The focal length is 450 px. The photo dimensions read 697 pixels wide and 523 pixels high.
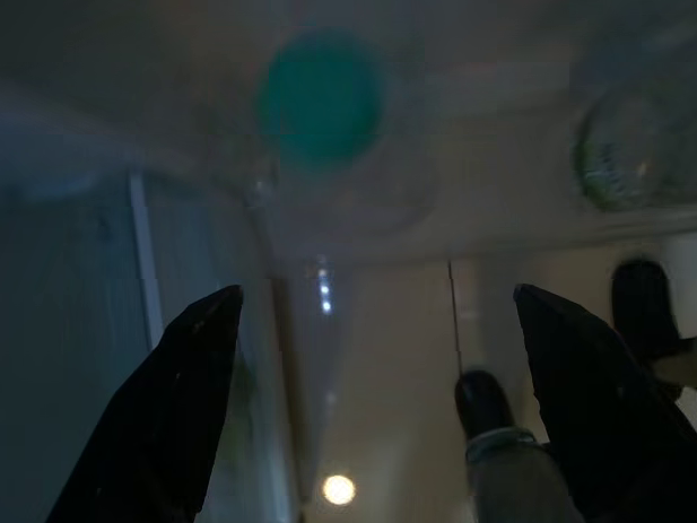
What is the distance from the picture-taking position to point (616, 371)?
0.075 metres

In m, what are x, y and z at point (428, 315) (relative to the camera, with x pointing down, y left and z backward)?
(0.077, -0.114, -0.644)

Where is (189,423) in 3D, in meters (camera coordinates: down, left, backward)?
(0.028, 0.028, -0.079)

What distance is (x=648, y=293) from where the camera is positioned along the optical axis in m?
0.577

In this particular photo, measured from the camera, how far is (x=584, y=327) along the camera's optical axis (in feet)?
0.276

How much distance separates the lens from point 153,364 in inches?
3.17

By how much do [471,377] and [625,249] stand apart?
0.883 ft

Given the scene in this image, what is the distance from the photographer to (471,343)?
637 mm

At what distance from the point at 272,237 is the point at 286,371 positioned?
0.198 meters

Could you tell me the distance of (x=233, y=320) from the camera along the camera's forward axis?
3.97 inches

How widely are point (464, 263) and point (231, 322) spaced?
0.567m

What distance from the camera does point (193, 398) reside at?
80 millimetres

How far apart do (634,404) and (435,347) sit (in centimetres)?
59.0

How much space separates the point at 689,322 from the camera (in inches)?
23.26

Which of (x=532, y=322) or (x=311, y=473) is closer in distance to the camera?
(x=532, y=322)

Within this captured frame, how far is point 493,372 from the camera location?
0.635 metres

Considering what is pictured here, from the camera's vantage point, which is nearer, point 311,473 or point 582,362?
point 582,362

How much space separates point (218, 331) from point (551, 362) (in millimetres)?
68

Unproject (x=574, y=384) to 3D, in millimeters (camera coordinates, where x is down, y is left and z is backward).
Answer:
(23, -42, -83)
